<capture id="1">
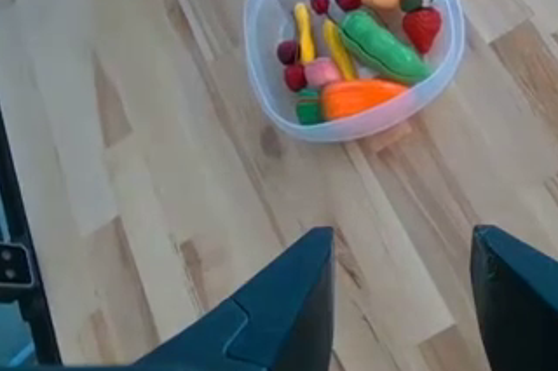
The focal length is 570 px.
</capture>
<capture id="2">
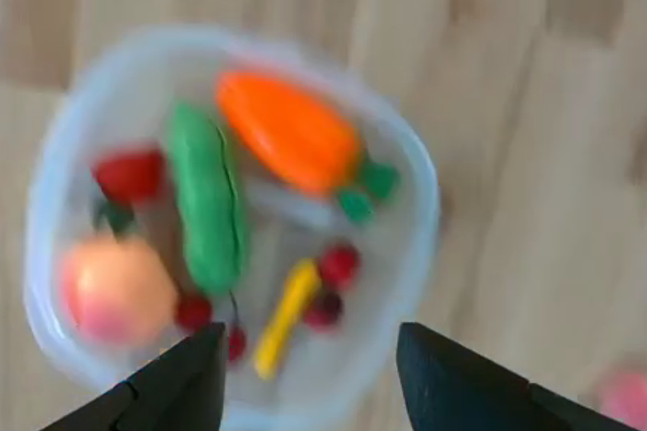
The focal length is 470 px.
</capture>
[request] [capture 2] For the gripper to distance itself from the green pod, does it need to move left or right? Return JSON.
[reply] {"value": "right"}
